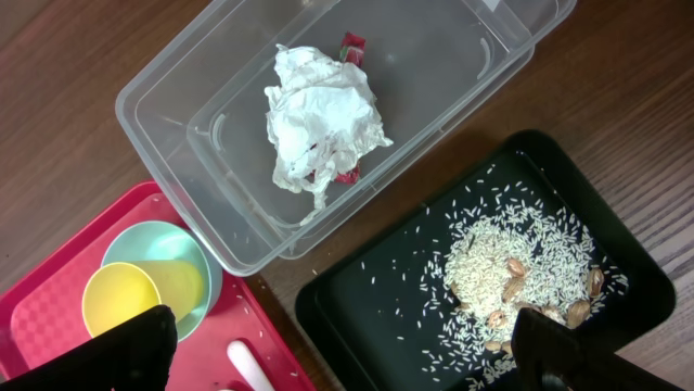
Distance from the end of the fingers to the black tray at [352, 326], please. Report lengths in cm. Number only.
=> 27.2
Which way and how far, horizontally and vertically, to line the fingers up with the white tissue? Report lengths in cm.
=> 1.9 left, 0.5 up
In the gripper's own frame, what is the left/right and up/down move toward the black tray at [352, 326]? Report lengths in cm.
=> 0.8 right, 19.3 down
